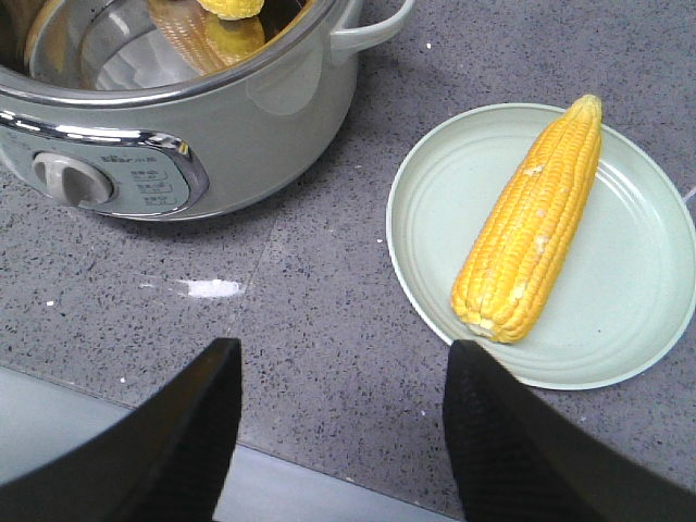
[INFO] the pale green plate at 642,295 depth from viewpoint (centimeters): 34.6
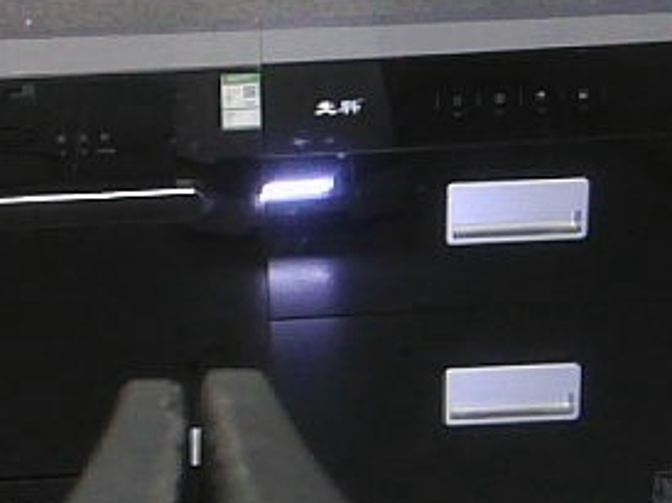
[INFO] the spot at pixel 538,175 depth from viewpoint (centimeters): 143.5
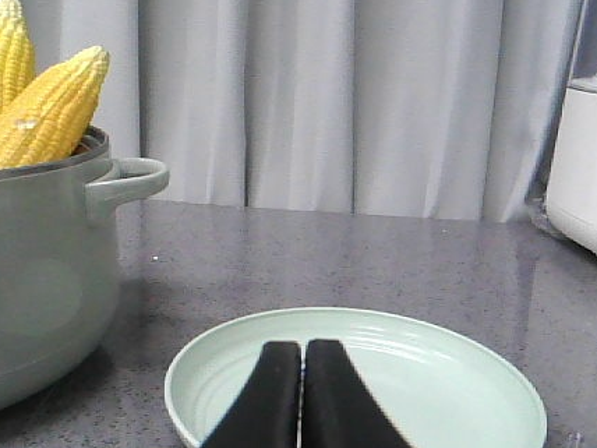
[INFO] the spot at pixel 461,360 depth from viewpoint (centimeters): 42.2
